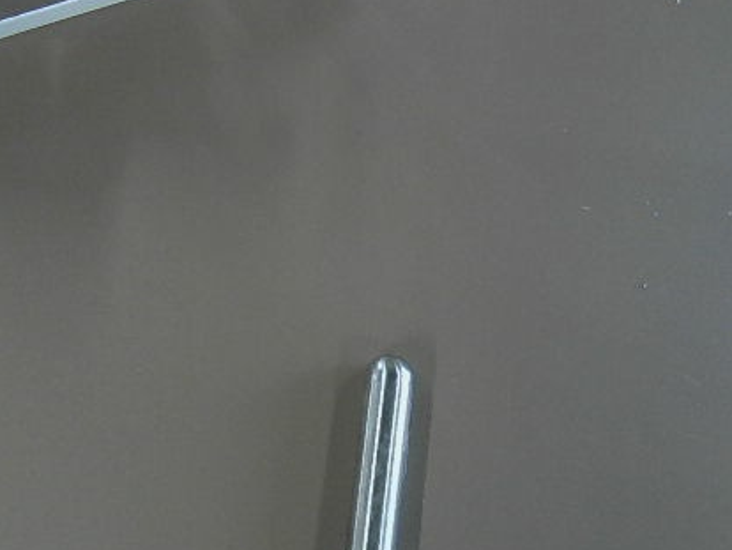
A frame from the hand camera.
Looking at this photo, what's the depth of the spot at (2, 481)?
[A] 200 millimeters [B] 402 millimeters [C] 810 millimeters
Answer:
[B]
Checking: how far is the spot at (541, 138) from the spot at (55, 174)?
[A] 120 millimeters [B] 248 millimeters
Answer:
[B]
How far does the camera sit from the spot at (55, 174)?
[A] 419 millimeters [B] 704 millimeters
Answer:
[A]
